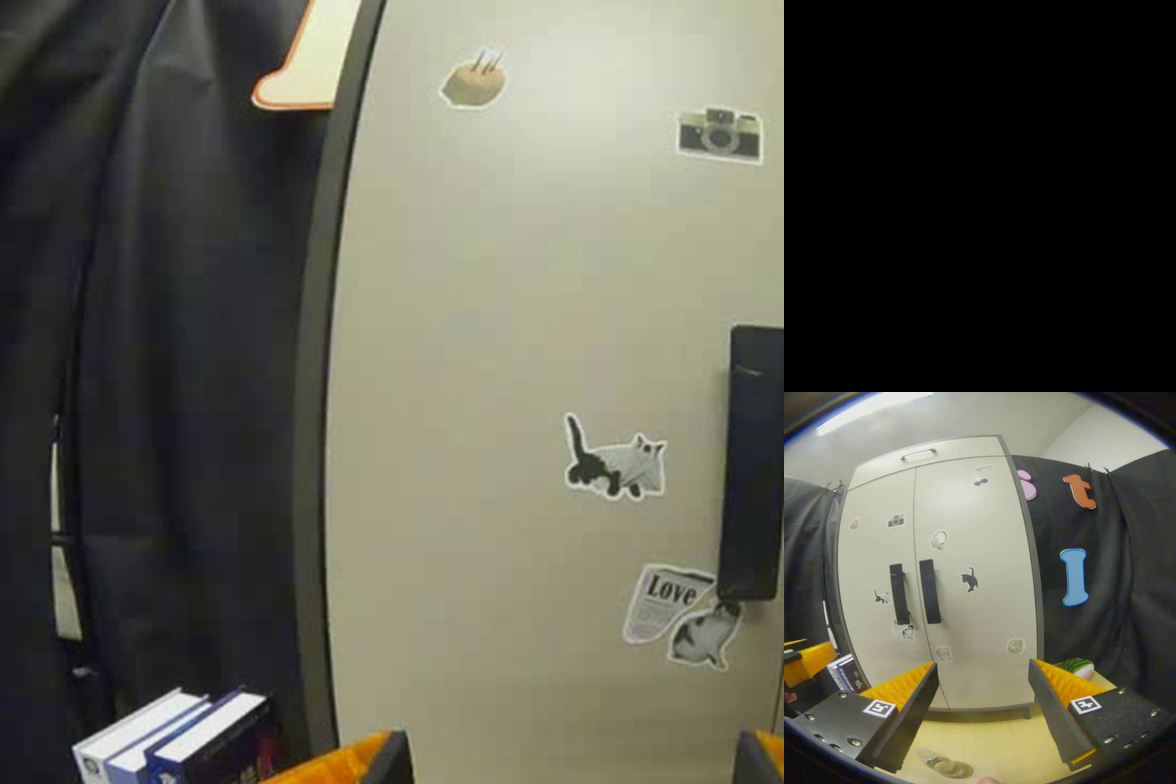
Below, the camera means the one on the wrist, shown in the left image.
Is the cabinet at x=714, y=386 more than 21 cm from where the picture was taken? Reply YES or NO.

YES

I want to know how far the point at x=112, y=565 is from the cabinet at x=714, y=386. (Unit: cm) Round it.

70 cm

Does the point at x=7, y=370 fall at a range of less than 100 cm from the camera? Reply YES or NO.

YES

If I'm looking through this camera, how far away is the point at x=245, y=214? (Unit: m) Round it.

0.79 m

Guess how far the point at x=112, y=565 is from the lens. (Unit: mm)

747 mm

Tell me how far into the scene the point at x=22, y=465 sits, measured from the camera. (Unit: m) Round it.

0.68 m

